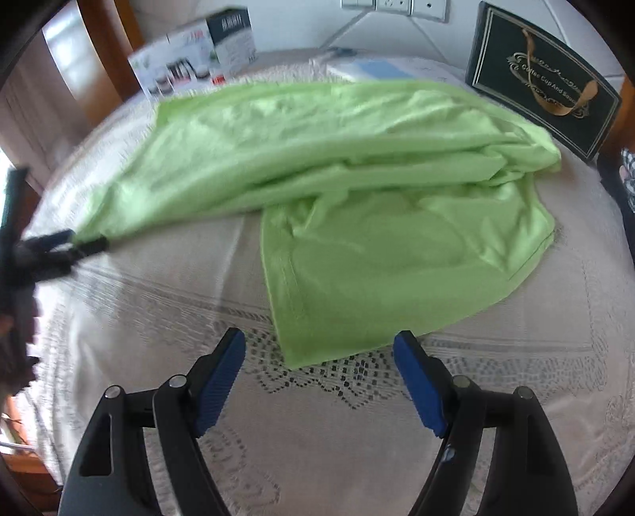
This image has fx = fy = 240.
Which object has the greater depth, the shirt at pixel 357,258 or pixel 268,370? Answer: the shirt at pixel 357,258
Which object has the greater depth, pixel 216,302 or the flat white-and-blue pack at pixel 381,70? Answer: the flat white-and-blue pack at pixel 381,70
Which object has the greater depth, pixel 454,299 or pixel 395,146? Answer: pixel 395,146
